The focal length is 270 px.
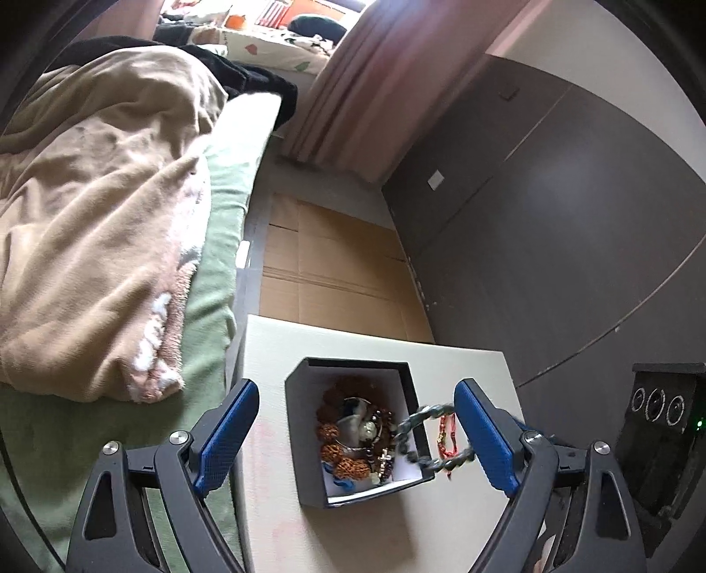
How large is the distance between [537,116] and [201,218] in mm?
1182

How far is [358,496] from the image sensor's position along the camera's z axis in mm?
165

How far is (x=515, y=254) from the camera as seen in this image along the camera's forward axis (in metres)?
0.80

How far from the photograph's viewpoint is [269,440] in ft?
0.66

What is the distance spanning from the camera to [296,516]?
171 mm

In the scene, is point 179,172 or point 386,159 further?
point 386,159

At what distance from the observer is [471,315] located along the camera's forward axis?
93.5cm

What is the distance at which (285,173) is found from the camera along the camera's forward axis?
127.5 cm

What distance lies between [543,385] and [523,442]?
2.559 feet

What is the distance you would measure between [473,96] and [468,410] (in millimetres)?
1544

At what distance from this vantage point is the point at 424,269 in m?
1.21

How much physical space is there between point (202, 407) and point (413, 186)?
145.6 cm

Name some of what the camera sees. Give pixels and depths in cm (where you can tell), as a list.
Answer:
- grey bead bracelet (421, 434)
- black box (309, 444): 17.4 cm

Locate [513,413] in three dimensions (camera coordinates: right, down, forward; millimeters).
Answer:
(267, 179, 375)

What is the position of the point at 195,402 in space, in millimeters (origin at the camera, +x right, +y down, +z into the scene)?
(-136, 82, 193)

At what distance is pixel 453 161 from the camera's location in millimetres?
1111

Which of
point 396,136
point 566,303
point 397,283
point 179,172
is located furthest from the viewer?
point 396,136

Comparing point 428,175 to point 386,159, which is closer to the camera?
point 428,175
